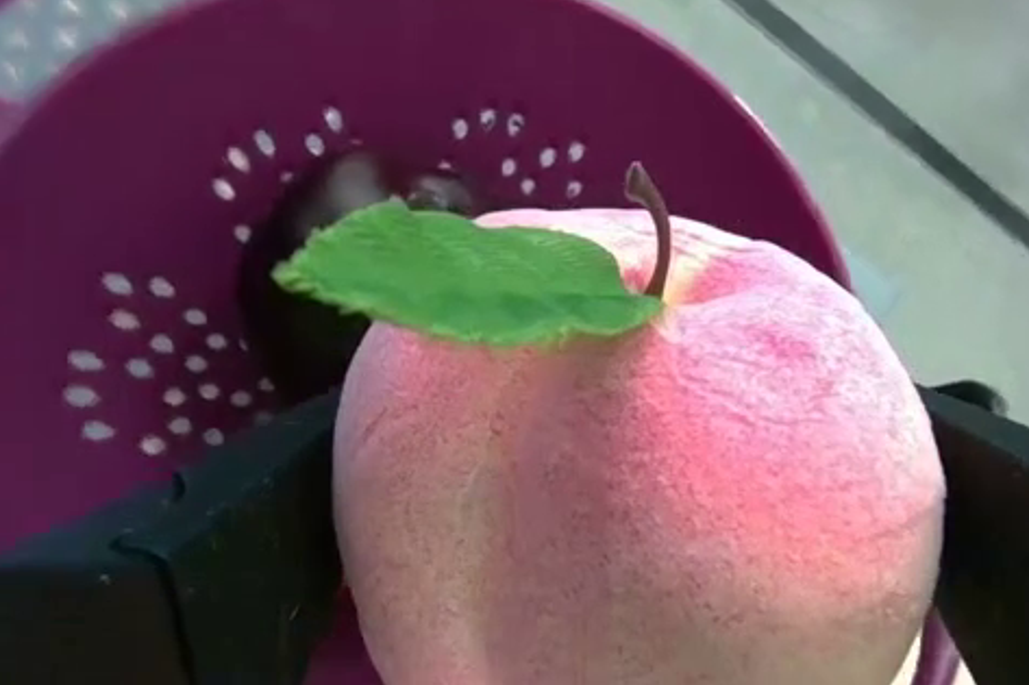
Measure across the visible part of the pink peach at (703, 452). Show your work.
Actual size ≈ 6.8 cm
Edges: (336, 452), (936, 452)
Apparent size = 936 − 336 = 600 px
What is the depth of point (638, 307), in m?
0.076
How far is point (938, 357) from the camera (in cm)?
137.0
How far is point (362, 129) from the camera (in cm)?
13.9
